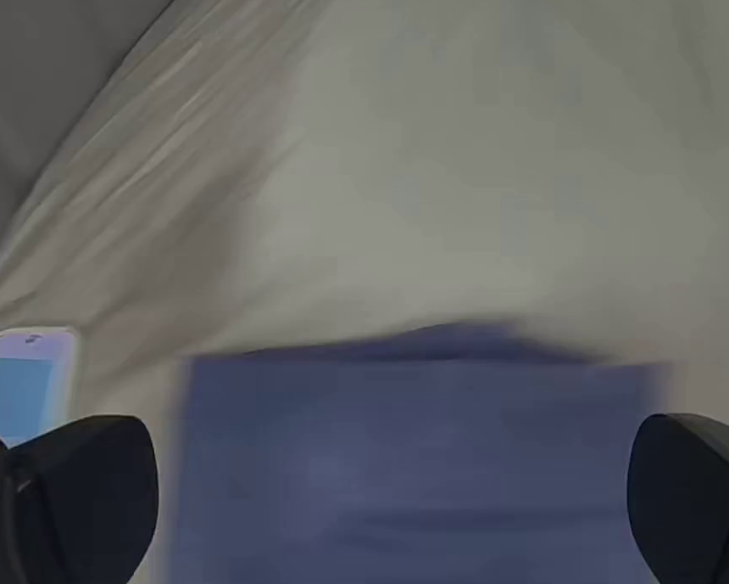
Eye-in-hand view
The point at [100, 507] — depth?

7.3 centimetres

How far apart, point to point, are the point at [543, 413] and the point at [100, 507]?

21.6 centimetres

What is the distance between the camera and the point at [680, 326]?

25.3 centimetres

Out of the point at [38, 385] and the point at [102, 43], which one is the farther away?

the point at [102, 43]

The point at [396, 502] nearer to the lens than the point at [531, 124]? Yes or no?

yes

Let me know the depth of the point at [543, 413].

23.8 centimetres

